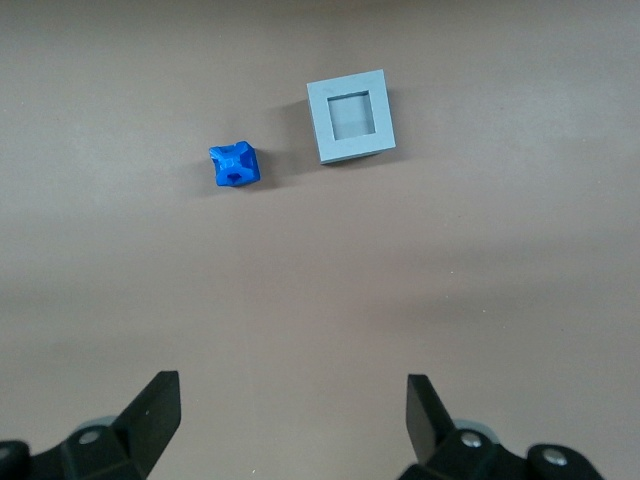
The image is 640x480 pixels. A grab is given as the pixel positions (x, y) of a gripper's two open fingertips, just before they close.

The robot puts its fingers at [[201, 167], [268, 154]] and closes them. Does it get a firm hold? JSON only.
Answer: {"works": true}

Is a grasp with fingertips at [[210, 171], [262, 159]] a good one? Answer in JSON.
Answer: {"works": true}

